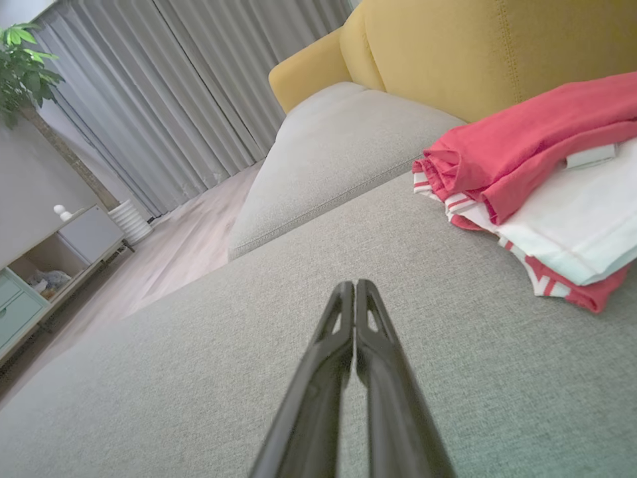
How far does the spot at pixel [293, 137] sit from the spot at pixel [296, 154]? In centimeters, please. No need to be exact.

About 32cm.

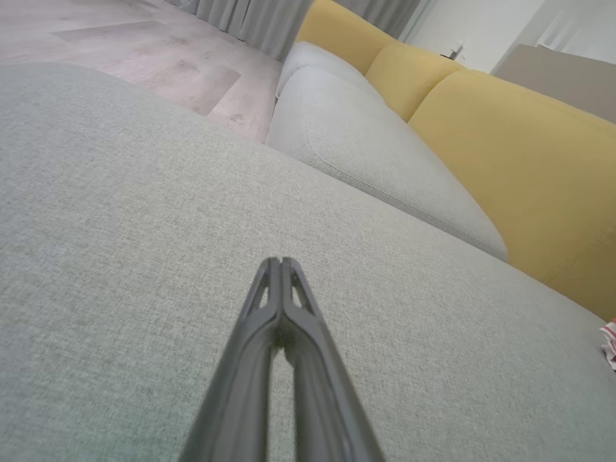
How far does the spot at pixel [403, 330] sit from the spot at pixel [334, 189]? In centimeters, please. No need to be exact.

About 20cm.

